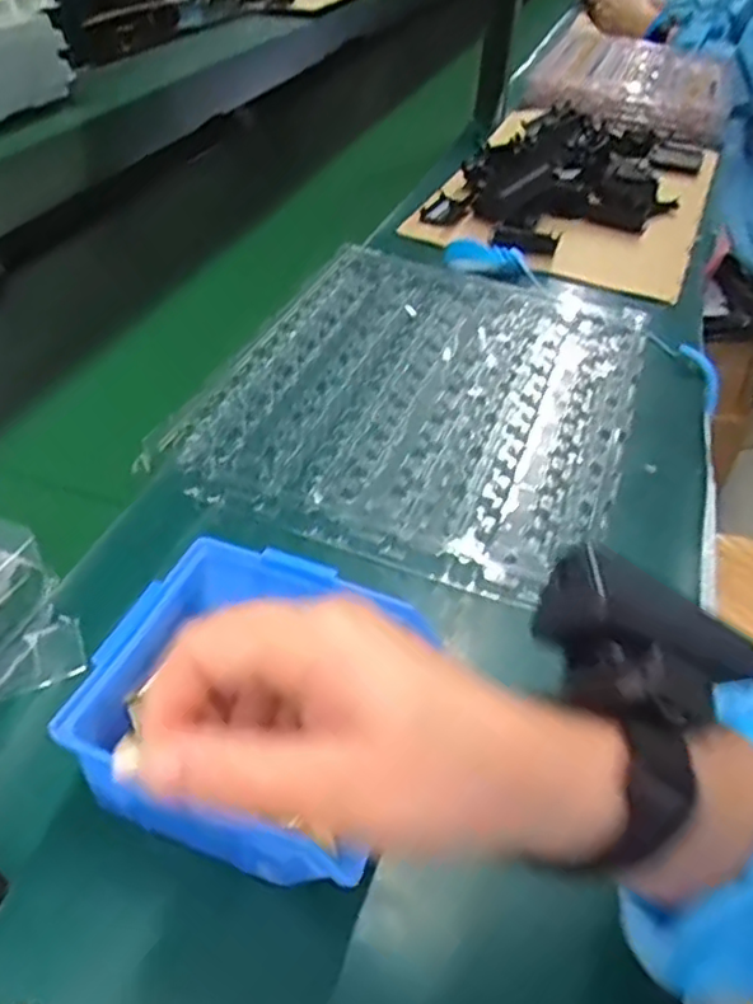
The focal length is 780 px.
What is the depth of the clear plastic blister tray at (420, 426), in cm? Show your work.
Endpoints: (192, 399), (606, 527)
Real size ~ 33.5 cm
Size in the image = sqrt((606 - 192)**2 + (527 - 399)**2) = 433 px
Distance from the camera = focal length * real size / size in the image = 780 * 33.5 / 433 = 60.3 cm
